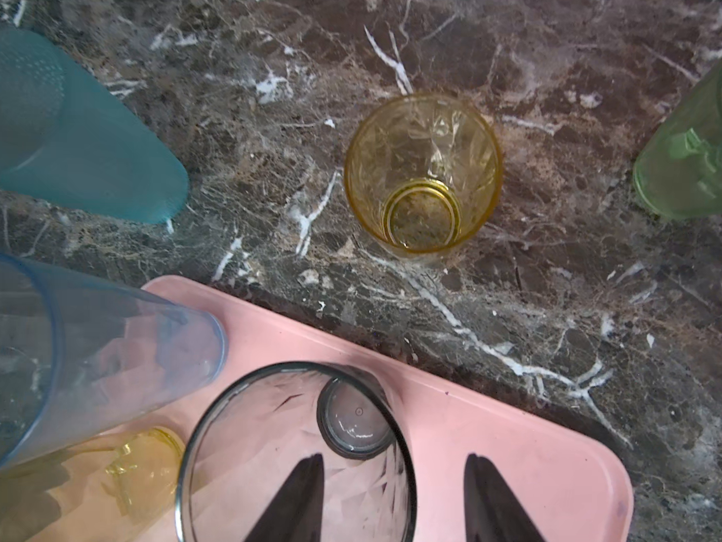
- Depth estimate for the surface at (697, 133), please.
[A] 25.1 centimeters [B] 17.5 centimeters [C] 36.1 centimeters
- B
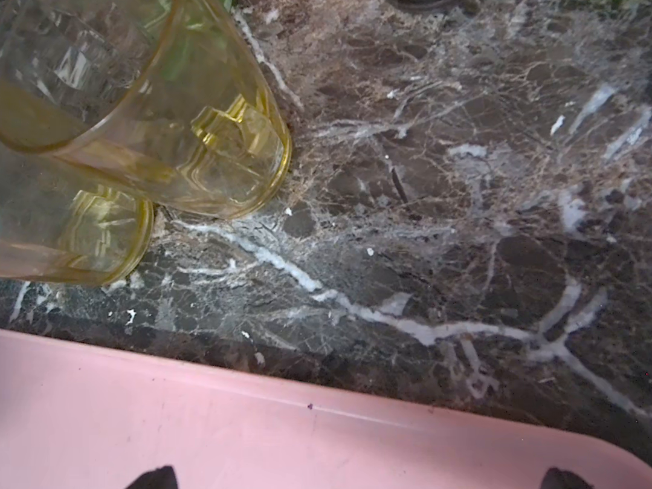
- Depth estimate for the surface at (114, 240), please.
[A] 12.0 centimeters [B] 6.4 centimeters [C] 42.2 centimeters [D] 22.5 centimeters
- D
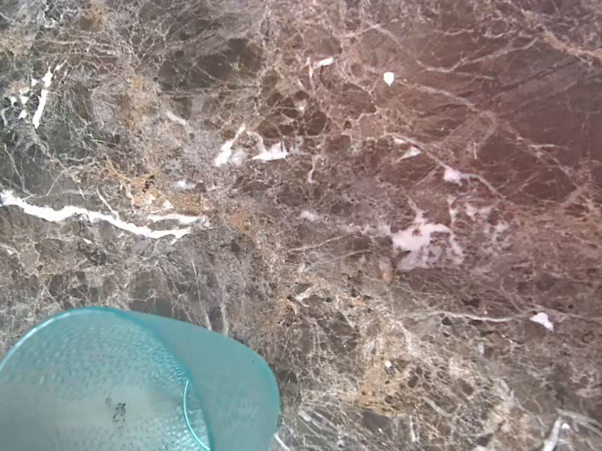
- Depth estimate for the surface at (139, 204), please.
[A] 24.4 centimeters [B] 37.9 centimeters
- A
